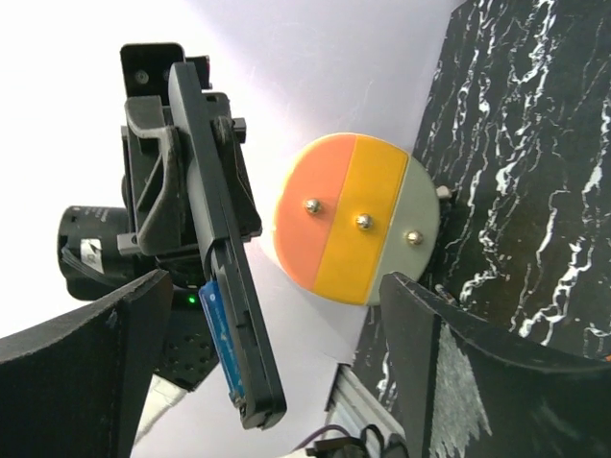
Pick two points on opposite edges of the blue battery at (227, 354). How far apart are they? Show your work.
True size ≈ 4.2 cm
Edge pixels: (206, 283), (242, 401)
Size in the image = √((242 - 206)² + (401 - 283)²) = 123 px
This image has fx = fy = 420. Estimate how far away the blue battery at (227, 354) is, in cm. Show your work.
Depth = focal length × true size / size in the image = 420 × 4.2 / 123 = 14.3 cm
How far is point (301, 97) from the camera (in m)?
0.735
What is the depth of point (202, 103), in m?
0.170
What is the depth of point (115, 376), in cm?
10.0
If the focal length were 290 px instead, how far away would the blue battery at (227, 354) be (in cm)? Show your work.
Depth = focal length × true size / size in the image = 290 × 4.2 / 123 = 9.9 cm
